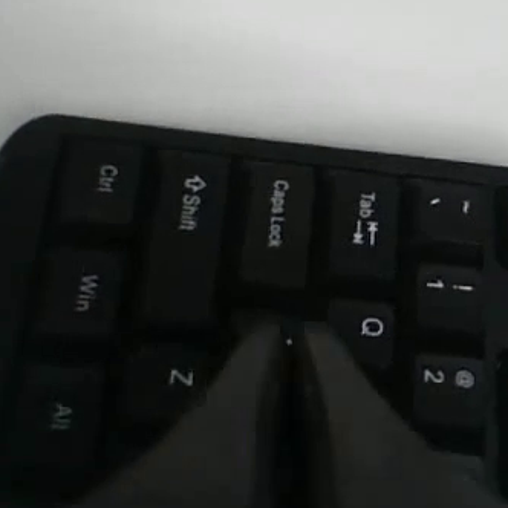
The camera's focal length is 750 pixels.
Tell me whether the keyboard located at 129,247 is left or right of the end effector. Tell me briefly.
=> Left, I think.
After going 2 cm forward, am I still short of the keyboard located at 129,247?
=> yes
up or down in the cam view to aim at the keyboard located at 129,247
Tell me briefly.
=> That's a move up.
